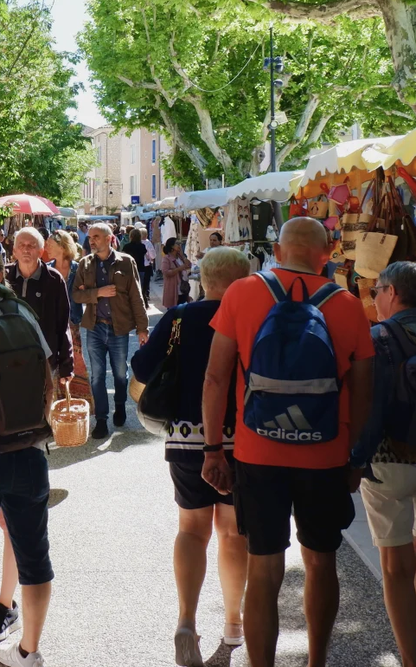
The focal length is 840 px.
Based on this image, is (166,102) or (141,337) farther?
(166,102)

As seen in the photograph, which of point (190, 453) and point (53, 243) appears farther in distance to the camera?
point (53, 243)

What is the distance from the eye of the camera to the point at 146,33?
88.4 feet

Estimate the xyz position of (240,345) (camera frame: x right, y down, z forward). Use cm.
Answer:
(12, 4, 308)

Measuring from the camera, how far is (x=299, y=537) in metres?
3.12

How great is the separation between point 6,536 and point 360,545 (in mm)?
2125

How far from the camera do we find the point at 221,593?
14.2ft

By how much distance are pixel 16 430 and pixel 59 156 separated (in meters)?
32.2

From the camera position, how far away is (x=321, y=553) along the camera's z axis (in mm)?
3086

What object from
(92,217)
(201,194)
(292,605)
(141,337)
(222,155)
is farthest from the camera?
(92,217)

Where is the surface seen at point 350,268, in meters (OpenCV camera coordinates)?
(1.14, -0.52, 6.69)

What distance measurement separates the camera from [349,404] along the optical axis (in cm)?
314

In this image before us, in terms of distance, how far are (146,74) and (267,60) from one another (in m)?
6.21

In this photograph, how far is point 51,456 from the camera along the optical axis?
7021 mm

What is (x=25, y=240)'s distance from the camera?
589 cm

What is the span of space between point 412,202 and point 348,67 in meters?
20.6

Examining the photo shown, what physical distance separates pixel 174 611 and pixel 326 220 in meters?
4.66

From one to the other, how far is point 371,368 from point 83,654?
5.78 ft

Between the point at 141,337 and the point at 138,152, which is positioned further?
the point at 138,152

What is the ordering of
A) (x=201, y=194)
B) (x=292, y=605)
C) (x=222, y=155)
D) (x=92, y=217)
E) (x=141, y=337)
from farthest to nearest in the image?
1. (x=92, y=217)
2. (x=222, y=155)
3. (x=201, y=194)
4. (x=141, y=337)
5. (x=292, y=605)

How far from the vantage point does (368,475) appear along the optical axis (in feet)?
11.3

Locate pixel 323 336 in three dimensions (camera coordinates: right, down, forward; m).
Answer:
(0.40, 0.01, 2.89)

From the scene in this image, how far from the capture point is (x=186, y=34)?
87.4 feet
